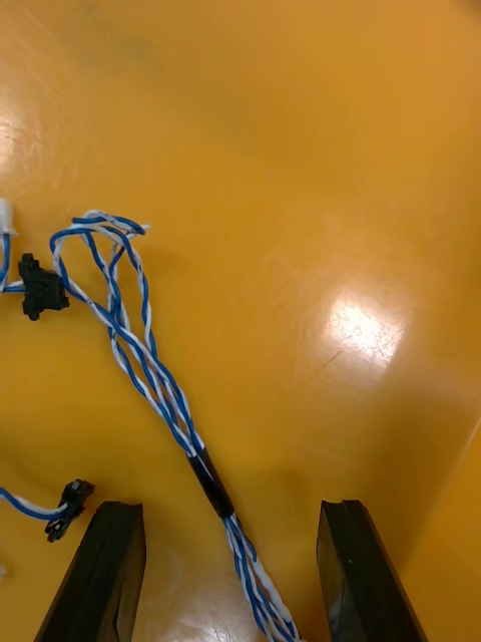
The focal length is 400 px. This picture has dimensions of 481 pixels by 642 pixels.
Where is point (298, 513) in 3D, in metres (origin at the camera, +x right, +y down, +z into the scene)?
(0.019, 0.055, 0.114)

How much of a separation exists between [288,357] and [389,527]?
62 mm

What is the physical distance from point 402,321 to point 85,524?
4.11 inches

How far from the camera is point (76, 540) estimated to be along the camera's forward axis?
10.3 cm

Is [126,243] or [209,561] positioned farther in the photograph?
[209,561]

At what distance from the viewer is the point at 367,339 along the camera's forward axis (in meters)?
0.115

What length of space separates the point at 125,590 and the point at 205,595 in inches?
1.45

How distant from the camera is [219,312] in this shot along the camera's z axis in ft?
0.349

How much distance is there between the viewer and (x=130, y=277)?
100 mm

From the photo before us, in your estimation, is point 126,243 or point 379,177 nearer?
point 126,243

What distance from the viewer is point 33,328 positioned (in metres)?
0.098

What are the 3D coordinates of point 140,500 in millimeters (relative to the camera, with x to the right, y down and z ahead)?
(-24, 48, 105)

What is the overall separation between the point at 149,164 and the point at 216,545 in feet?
0.342

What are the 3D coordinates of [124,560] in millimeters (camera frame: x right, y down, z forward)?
(-22, 50, 82)

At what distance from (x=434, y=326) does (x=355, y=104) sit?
68 millimetres

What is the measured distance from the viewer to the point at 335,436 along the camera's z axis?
0.376 feet

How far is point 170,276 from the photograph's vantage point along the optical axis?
10.3 centimetres

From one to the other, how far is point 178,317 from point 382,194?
0.223 ft

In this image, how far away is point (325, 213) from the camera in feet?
0.362

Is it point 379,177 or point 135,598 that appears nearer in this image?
point 135,598

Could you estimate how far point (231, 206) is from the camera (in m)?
0.105
